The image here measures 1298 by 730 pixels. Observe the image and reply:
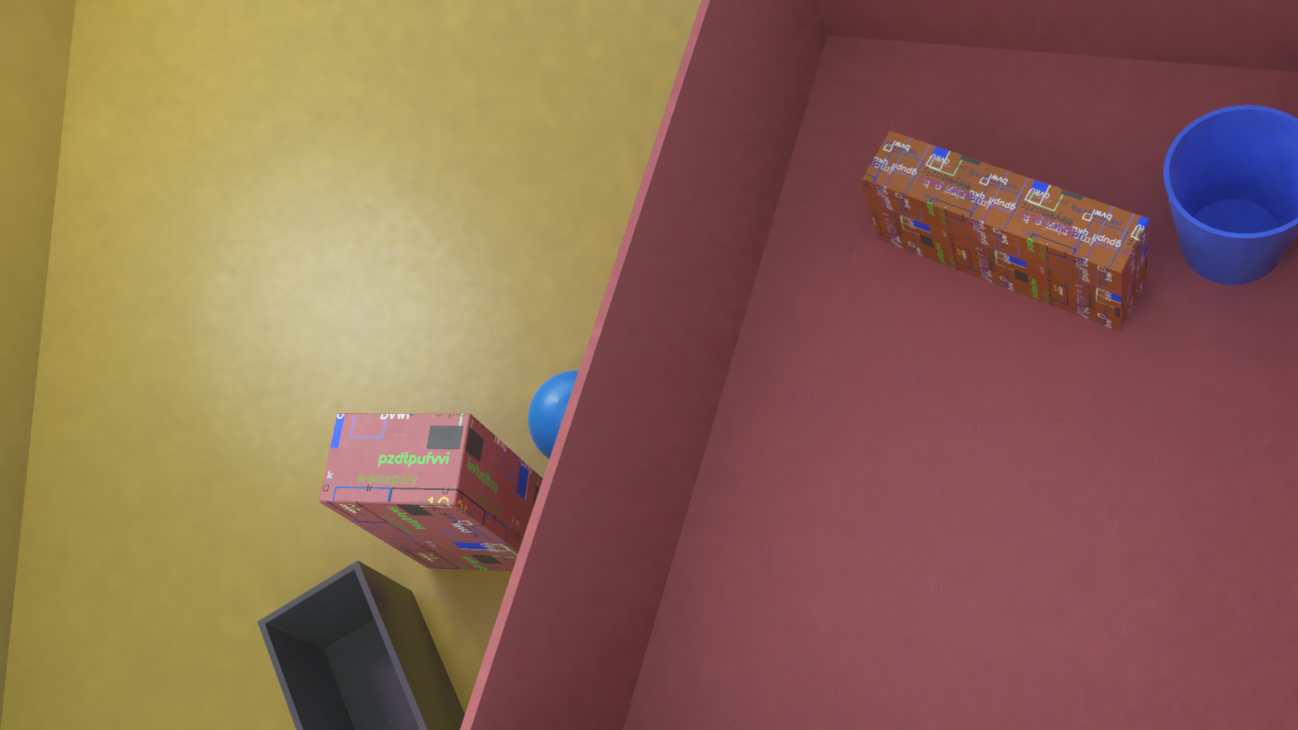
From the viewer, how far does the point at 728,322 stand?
94.8 cm

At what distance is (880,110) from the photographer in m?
1.012

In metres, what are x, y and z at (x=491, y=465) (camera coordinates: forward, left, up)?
(0.862, 0.097, -0.062)

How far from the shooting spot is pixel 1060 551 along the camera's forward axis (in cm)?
85.3

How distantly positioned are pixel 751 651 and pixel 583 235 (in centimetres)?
34.3

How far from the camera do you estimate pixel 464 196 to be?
109.4cm

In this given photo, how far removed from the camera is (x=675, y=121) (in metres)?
0.802

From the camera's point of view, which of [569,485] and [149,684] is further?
[149,684]

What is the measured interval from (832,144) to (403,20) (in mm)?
406

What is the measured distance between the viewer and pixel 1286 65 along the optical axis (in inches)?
36.53

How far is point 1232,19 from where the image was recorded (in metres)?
0.901

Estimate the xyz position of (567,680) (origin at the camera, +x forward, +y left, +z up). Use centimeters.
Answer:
(79.1, 4.6, -17.9)

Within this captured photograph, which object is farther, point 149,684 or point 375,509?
point 149,684

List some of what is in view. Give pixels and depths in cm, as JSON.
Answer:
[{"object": "box", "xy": [431, 487], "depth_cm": 82.0}]

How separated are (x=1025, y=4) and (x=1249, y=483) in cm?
35.2

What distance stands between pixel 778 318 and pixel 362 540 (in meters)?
0.337

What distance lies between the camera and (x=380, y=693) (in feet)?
3.102
